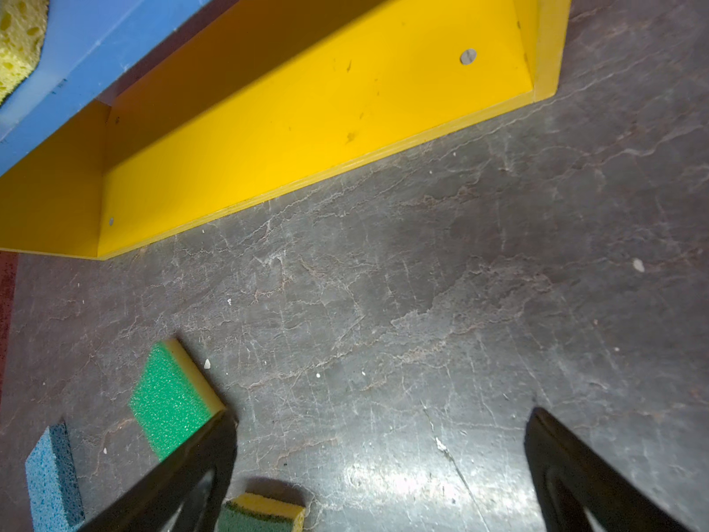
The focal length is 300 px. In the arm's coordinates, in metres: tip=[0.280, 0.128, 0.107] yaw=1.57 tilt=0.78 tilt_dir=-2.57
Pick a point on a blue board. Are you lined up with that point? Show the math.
Blue board: at (102, 34)
Where the gripper would land, going straight down: (453, 377)
Offset right in the picture ≈ -0.091 m
Offset up in the picture ≈ 0.130 m
Picture right, in the arm's axes = (cos(yaw), sin(yaw)) = (cos(1.57), sin(1.57)) = (0.001, 1.000)
Picture up, in the arm's axes = (-sin(yaw), cos(yaw)) = (-1.000, 0.001)
Move = offset right × picture right + offset up × picture up = -0.091 × (0.001, 1.000) + 0.130 × (-1.000, 0.001) = (-0.130, -0.091) m
Target = tip + move = (0.280, 0.128) + (-0.130, -0.091) = (0.150, 0.037) m
Distance to move = √((-0.130)² + (-0.091)²) = 0.159 m
Lined up (within 0.02 m)? 0.159 ≥ 0.02, so no
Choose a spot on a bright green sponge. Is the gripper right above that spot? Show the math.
Bright green sponge: at (176, 403)
Where the gripper would land, going straight down: (453, 377)
Offset right in the picture ≈ -0.234 m
Offset up in the picture ≈ -0.038 m
Picture right, in the arm's axes = (cos(yaw), sin(yaw)) = (cos(1.57), sin(1.57)) = (0.001, 1.000)
Picture up, in the arm's axes = (-sin(yaw), cos(yaw)) = (-1.000, 0.001)
Move = offset right × picture right + offset up × picture up = -0.234 × (0.001, 1.000) + (-0.038) × (-1.000, 0.001) = (0.038, -0.234) m
Target = tip + move = (0.280, 0.128) + (0.038, -0.234) = (0.318, -0.106) m
Distance to move = √(0.038² + (-0.234)²) = 0.237 m
Lined up (within 0.02 m)? 0.237 ≥ 0.02, so no
